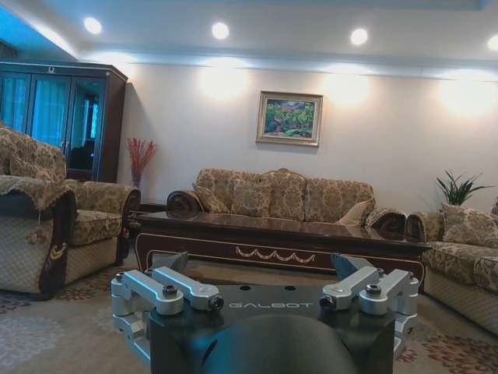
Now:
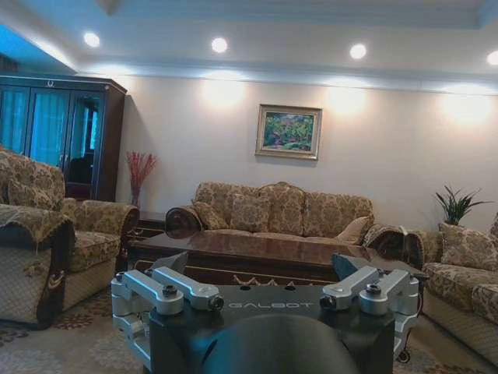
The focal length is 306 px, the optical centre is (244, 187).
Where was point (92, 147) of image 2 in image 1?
[92, 136]
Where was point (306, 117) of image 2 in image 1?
[307, 104]
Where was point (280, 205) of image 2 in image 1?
[281, 191]
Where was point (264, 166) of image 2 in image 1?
[265, 153]
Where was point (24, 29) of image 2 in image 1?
[26, 14]
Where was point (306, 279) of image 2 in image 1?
[308, 250]
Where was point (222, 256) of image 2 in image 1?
[225, 228]
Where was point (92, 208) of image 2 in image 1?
[94, 188]
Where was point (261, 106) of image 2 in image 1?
[262, 93]
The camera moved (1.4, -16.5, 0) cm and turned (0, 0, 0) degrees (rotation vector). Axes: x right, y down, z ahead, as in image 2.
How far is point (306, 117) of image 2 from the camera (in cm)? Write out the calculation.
Match in image 1: (307, 104)
Lens distortion: small
Corrected for the turn = (307, 104) rotated by (0, 0, 0) degrees = (307, 104)
Disparity in y = 104 - 117 = -13 px
Pixels from centre = 104 - 187 = -83 px
Depth = (focal length × move down - pixels from centre × move ahead) / disparity = (306 × (-16.5) - (-83) × 0) / (-13) = (-5049 - 0) / (-13) = -5049 / (-13) = 388.4 cm
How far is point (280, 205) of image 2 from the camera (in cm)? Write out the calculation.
Match in image 1: (281, 191)
Lens distortion: small
Corrected for the turn = (281, 191) rotated by (0, 0, 0) degrees = (281, 191)
Disparity in y = 191 - 205 = -14 px
Pixels from centre = 191 - 187 = 4 px
Depth = (focal length × move down - pixels from centre × move ahead) / disparity = (306 × (-16.5) - 4 × 0) / (-14) = (-5049 - 0) / (-14) = -5049 / (-14) = 360.6 cm
